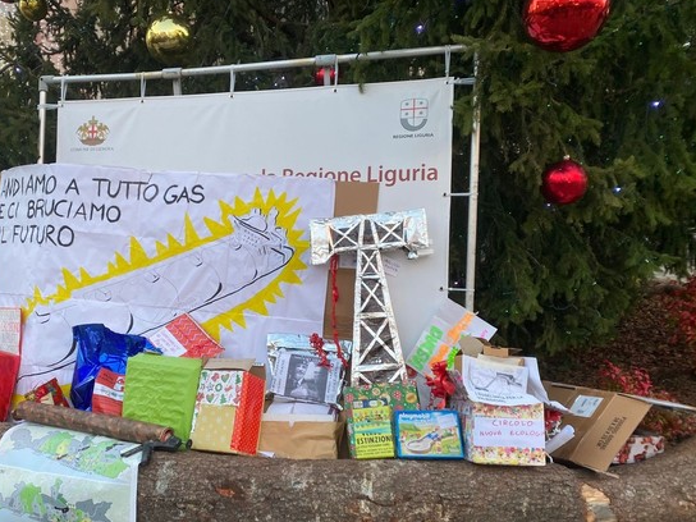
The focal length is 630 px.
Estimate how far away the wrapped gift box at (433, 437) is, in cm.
309.0
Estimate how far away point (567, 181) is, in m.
3.56
